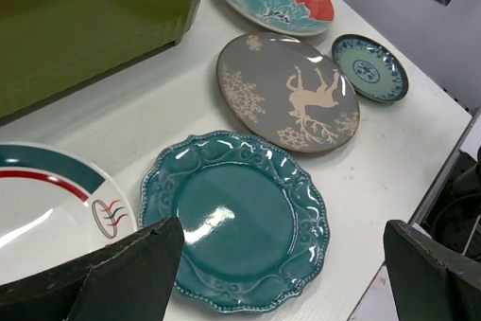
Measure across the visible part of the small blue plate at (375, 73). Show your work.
Physical span: about 14.8 cm
Edge pixels: (347, 34), (395, 101)
Span in the image = sqrt((395 - 347)^2 + (101 - 34)^2) = 82 px
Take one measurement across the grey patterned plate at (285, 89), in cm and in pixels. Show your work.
Physical span: about 21.1 cm
Edge pixels: (220, 55), (355, 130)
Span in the image = sqrt((355 - 220)^2 + (130 - 55)^2) = 154 px
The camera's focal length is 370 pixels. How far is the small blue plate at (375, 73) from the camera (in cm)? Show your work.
Depth = focal length * physical span / span in the image = 370 * 14.8 / 82 = 66.8 cm
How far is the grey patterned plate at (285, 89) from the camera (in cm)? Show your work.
Depth = focal length * physical span / span in the image = 370 * 21.1 / 154 = 50.7 cm
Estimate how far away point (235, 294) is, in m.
0.352
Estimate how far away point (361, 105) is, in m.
0.597
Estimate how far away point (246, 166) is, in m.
0.436
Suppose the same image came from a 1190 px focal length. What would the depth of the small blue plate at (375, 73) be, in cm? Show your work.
Depth = focal length * physical span / span in the image = 1190 * 14.8 / 82 = 214.8 cm
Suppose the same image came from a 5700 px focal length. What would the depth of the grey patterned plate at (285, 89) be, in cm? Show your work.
Depth = focal length * physical span / span in the image = 5700 * 21.1 / 154 = 781.0 cm
